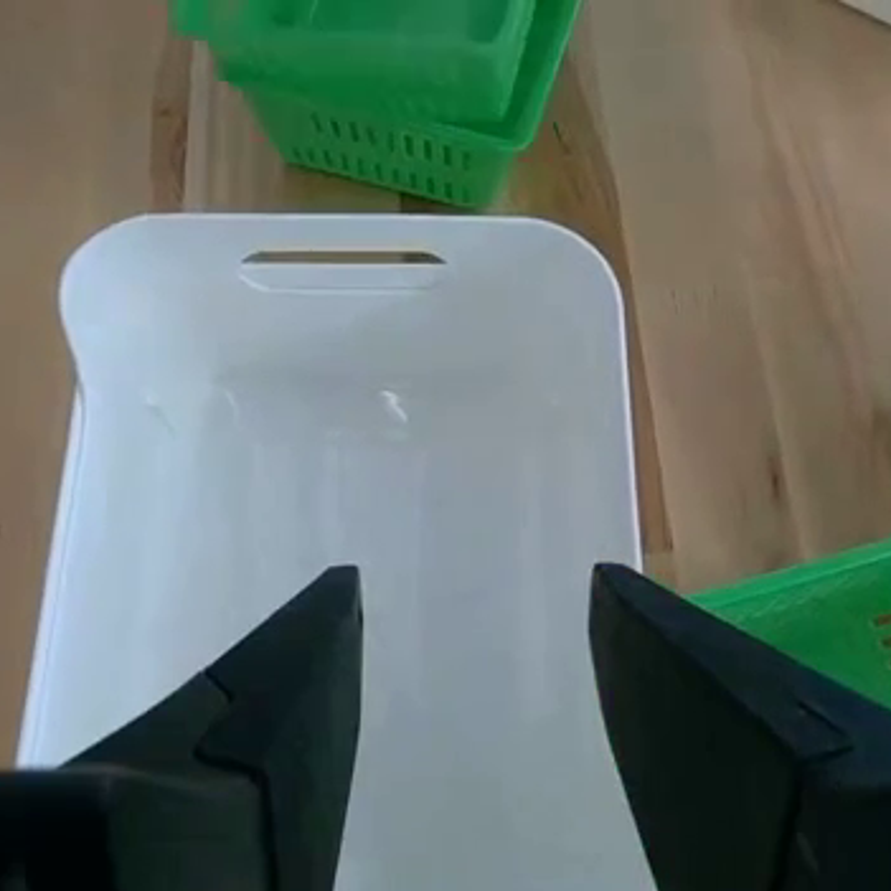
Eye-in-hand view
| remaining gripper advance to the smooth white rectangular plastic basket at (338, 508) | 6.5 inches. |
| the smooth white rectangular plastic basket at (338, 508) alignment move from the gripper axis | Left by 1.3 inches / down by 2.4 inches. |
